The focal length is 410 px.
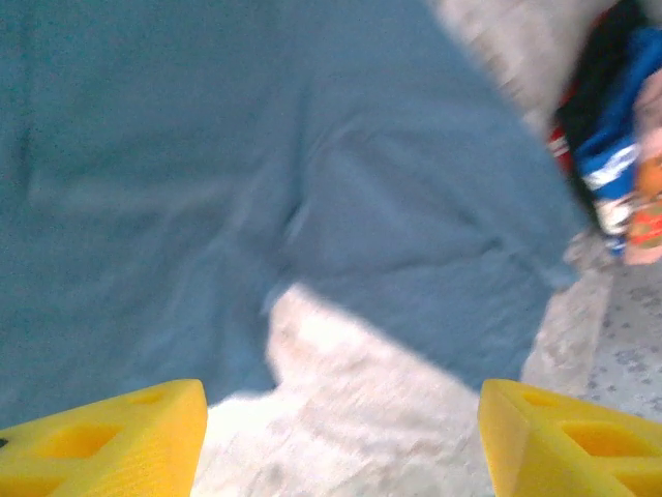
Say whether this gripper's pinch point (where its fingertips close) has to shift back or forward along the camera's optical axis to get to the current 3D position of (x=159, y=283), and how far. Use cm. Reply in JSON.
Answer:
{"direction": "forward", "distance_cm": 16.0}

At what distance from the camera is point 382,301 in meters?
0.369

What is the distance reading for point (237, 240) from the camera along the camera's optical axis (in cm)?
28.0

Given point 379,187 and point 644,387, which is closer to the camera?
point 379,187

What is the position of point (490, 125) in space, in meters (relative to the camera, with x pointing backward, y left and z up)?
(-0.431, -0.165, 0.132)

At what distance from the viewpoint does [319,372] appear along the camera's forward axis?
0.337m

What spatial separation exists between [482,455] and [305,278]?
371 mm

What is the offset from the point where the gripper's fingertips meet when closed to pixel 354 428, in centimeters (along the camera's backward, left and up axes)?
(-27.8, -1.5, -12.9)

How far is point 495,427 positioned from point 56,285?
0.232 m

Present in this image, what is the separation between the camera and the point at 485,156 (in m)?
0.432

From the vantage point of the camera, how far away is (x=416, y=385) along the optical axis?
1.360 ft

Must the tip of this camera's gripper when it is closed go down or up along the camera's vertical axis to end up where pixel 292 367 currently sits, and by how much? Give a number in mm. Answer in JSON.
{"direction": "down", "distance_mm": 58}

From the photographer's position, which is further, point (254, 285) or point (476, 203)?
point (476, 203)

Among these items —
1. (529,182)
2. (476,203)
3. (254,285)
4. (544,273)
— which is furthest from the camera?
(544,273)

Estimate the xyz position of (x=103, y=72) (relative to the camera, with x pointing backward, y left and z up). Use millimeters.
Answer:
(-221, 128, 97)

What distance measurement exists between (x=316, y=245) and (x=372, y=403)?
167 millimetres

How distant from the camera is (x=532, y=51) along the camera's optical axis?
45.9cm

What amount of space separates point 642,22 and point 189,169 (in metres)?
0.540

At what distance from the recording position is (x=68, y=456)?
0.067 meters

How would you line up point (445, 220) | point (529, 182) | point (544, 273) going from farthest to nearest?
point (544, 273) → point (529, 182) → point (445, 220)

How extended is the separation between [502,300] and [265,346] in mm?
313

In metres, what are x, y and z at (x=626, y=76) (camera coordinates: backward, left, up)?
(-0.460, -0.333, 0.198)

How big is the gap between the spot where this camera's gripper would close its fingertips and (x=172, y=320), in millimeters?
199

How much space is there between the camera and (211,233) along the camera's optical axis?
10.57 inches

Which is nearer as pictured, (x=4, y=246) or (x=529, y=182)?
(x=4, y=246)

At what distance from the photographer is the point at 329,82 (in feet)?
1.006

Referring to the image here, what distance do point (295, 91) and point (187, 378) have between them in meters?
0.215
